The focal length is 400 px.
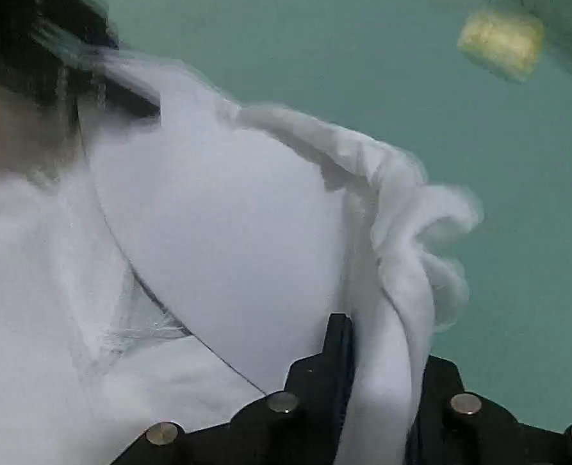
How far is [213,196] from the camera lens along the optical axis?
0.572ft

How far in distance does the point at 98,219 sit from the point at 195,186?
0.050m

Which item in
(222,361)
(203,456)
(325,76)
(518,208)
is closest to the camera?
(203,456)

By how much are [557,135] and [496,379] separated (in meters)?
0.310

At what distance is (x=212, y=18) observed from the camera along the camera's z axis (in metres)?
0.350

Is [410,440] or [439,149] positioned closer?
[410,440]

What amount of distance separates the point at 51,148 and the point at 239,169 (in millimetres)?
112

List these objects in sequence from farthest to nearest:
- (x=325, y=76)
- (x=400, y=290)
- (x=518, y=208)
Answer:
1. (x=325, y=76)
2. (x=518, y=208)
3. (x=400, y=290)

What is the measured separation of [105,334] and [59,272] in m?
0.037

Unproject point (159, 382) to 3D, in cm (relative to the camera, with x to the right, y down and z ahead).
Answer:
(-5.0, 5.6, 13.8)

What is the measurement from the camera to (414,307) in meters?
0.089

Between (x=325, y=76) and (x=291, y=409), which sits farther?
(x=325, y=76)

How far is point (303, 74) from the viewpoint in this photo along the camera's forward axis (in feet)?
0.998

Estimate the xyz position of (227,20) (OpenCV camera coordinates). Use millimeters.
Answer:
(-67, -207, 351)

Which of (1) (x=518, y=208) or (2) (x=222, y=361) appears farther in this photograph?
(1) (x=518, y=208)

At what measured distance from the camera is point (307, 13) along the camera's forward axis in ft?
1.291

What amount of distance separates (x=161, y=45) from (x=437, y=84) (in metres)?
0.259

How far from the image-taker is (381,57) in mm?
353

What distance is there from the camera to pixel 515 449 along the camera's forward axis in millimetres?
55

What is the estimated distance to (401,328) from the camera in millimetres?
88

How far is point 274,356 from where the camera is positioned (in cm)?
14.6

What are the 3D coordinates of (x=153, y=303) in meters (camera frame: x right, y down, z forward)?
(-0.057, 0.029, 0.158)

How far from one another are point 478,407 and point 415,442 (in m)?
0.015
